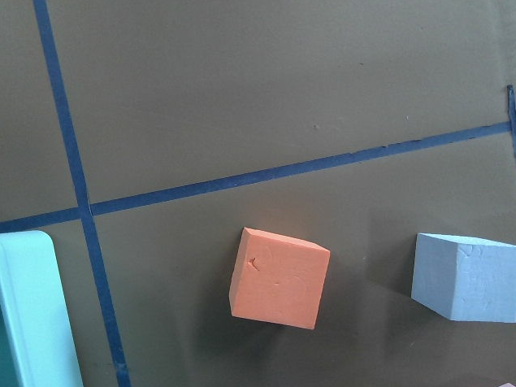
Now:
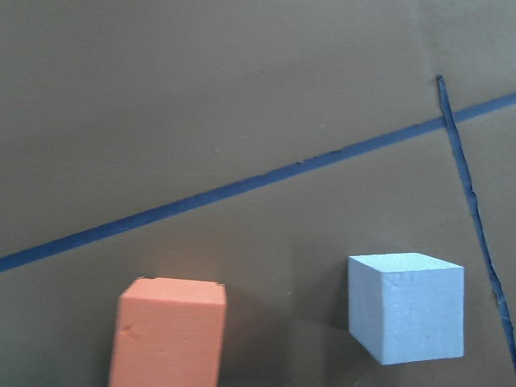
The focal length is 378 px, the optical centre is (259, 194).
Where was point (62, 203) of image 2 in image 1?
[186, 157]
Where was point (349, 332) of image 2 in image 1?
[411, 297]
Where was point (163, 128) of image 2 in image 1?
[276, 103]
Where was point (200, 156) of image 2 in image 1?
[303, 131]
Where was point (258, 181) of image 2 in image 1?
[349, 158]
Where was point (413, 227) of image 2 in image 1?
[474, 214]
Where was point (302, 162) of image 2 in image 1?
[388, 146]
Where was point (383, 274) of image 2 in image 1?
[458, 244]
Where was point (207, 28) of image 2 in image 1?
[321, 22]
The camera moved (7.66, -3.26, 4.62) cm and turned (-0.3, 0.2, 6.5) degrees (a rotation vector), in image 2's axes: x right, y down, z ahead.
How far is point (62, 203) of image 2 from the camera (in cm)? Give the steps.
Same point in image 1: (186, 157)
Lens distortion: small
Without the rotation = (186, 157) rotated by (0.3, -0.2, -6.5) degrees = (181, 164)
Parallax in x = 181 - 62 = 119 px
Pixels from centre = 181 - 259 = -78 px
Depth = (focal length * move right - pixels from centre * move ahead) / parallax = (378 * 7.66 - (-78) * 4.62) / 119 = (2895.48 - (-360.36)) / 119 = 3255.84 / 119 = 27.4 cm
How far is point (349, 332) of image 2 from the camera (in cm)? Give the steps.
Same point in image 1: (411, 297)
Lens distortion: small
Without the rotation = (411, 297) rotated by (0.3, -0.2, -6.5) degrees = (420, 277)
Parallax in x = 420 - 349 = 71 px
Pixels from centre = 420 - 259 = 161 px
Depth = (focal length * move right - pixels from centre * move ahead) / parallax = (378 * 7.66 - 161 * 4.62) / 71 = (2895.48 - 743.82) / 71 = 2151.66 / 71 = 30.3 cm
